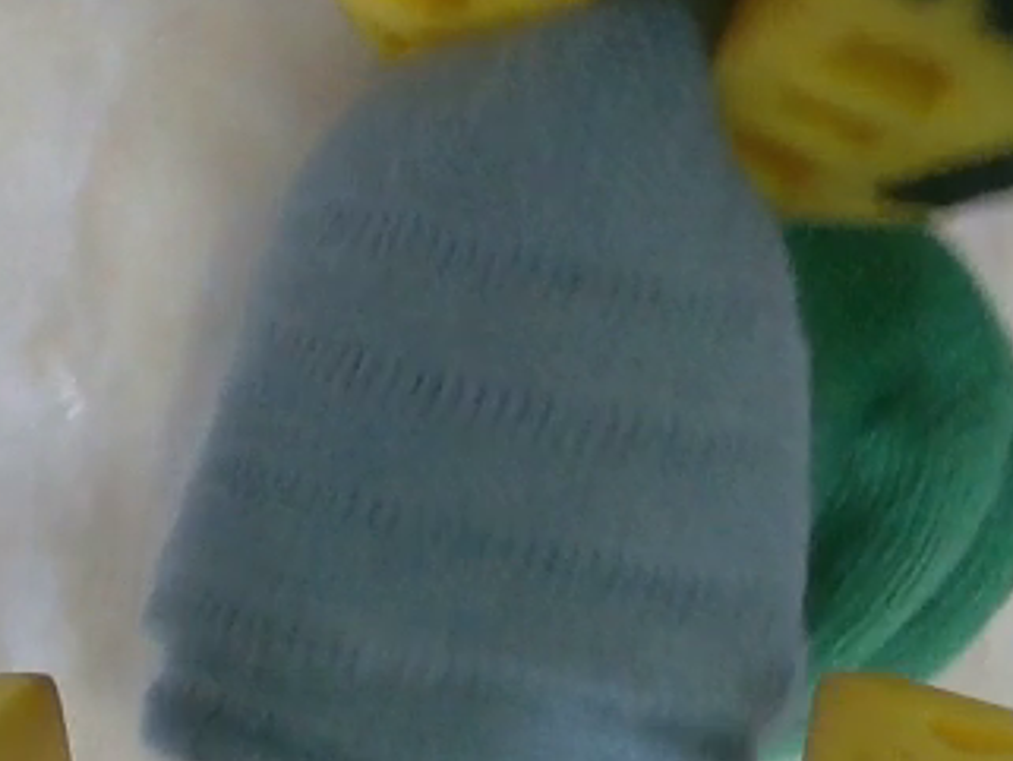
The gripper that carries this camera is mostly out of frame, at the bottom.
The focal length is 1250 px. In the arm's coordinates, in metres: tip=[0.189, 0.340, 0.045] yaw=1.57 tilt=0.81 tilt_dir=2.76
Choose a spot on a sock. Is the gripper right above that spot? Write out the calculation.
Sock: pixel (509, 446)
Where the gripper would land: (438, 738)
Offset right in the picture ≈ 0.002 m
Offset up in the picture ≈ 0.021 m
Picture right, in the arm's axes = (cos(yaw), sin(yaw)) = (cos(1.57), sin(1.57)) = (0.001, 1.000)
Picture up, in the arm's axes = (-sin(yaw), cos(yaw)) = (-1.000, 0.001)
Move = offset right × picture right + offset up × picture up = 0.002 × (0.001, 1.000) + 0.021 × (-1.000, 0.001) = (-0.021, 0.002) m
Goal = tip + move = (0.189, 0.340) + (-0.021, 0.002) = (0.168, 0.342) m
Length of the move = √((-0.021)² + 0.002²) = 0.021 m
Lined up (within 0.02 m)? 0.021 ≥ 0.02, so no
